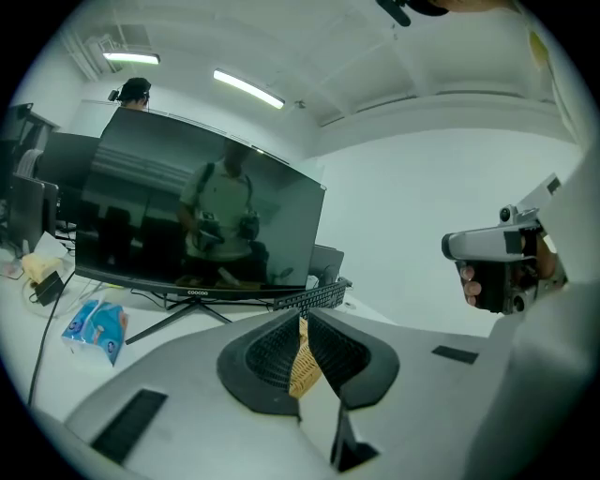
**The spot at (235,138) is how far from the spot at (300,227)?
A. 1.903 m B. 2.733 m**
B. 2.733 m

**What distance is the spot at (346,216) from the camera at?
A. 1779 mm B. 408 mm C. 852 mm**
A. 1779 mm

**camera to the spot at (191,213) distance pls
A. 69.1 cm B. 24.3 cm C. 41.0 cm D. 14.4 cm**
B. 24.3 cm

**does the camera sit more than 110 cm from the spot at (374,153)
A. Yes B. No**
A. Yes

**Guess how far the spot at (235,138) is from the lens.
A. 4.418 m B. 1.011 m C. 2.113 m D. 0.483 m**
C. 2.113 m

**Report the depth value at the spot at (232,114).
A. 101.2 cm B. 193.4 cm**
B. 193.4 cm

